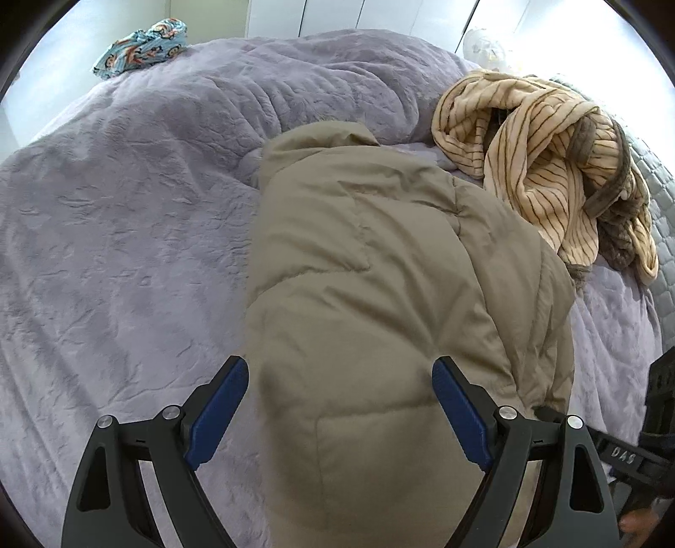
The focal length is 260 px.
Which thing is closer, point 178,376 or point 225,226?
point 178,376

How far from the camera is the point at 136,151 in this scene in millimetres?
186

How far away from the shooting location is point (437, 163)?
1.359 ft

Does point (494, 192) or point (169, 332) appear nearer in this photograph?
point (169, 332)

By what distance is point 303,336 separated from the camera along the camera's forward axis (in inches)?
4.56

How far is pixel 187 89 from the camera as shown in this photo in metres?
0.21

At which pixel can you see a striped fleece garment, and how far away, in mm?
(540, 169), 323 mm

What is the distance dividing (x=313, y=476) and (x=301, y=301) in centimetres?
8.3

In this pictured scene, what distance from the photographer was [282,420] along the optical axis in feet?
0.34

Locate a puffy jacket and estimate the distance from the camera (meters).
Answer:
(379, 261), 0.128 meters

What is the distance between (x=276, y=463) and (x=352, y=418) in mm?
45

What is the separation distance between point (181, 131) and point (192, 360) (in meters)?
0.24

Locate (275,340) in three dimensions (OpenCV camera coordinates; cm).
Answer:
(-2.9, 2.6, 11.9)

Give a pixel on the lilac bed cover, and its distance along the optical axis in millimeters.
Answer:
[126, 253], 192 millimeters

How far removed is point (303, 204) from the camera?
0.15 m

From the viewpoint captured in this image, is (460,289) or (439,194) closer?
(460,289)

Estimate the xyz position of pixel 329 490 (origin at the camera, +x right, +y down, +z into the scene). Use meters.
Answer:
(-0.004, 0.092, 0.090)

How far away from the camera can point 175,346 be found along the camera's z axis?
7.06 inches

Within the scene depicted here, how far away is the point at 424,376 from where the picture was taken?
10.9cm

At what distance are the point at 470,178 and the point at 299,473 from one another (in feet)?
1.71
